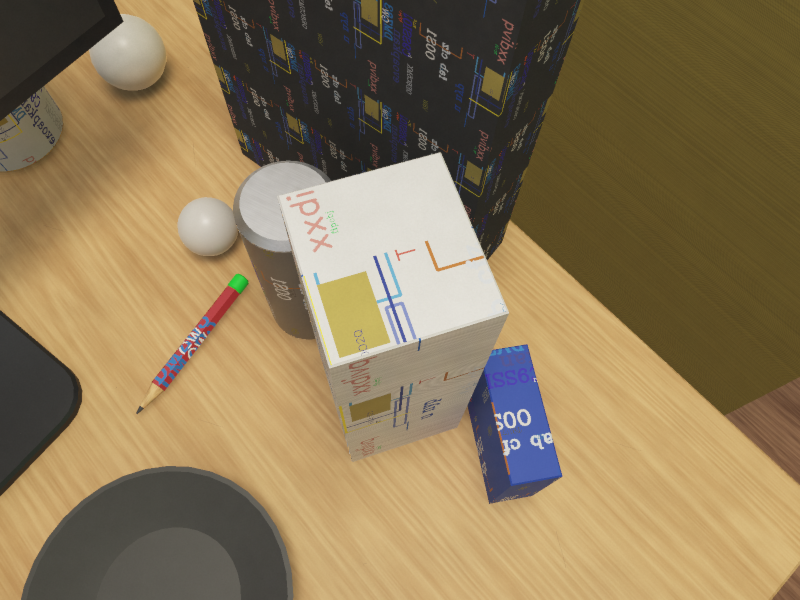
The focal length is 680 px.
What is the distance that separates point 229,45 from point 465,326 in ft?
0.789

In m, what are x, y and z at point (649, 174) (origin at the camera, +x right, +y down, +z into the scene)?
(0.304, -0.153, 0.824)

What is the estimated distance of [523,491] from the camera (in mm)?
376

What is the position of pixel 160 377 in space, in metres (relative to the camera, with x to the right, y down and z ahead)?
(-0.151, 0.049, 0.426)

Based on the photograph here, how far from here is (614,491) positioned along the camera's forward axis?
0.414 meters

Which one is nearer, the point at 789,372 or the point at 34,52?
the point at 34,52

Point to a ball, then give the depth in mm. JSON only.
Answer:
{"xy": [207, 226], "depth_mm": 439}

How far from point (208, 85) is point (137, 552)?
0.344 meters

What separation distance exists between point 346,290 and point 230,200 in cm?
26.8

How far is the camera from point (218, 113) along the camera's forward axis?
520 millimetres

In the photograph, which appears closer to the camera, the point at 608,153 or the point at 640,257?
the point at 608,153

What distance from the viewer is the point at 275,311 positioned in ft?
1.367

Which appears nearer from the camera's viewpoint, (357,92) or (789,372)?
(357,92)

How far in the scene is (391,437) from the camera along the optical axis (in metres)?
0.387

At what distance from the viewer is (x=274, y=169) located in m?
0.342

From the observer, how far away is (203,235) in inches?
17.30

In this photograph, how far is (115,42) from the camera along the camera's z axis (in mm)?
480

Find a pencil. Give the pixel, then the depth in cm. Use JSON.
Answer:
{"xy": [194, 339], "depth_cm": 43.6}

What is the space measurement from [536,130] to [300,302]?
0.527ft
